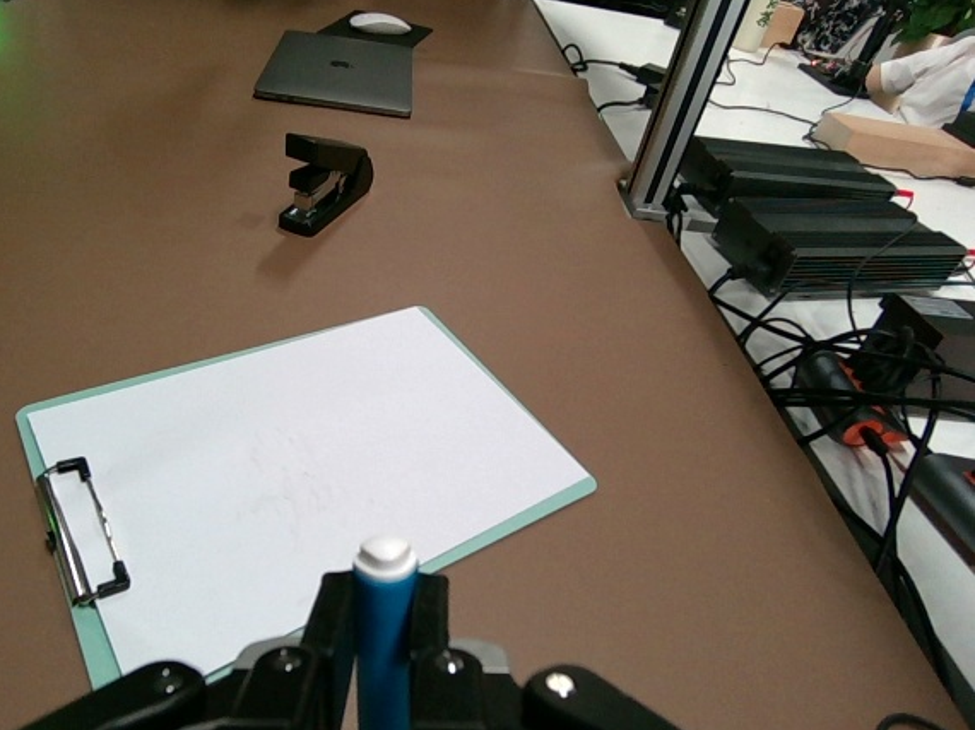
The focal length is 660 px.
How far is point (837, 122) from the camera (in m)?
1.104
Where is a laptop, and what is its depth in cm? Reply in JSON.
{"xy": [319, 70], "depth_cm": 96.7}
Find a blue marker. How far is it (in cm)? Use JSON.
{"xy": [384, 570], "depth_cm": 14.4}
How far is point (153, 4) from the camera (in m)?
1.138
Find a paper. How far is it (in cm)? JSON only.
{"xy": [247, 469], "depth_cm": 40.5}
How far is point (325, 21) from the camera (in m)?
1.222
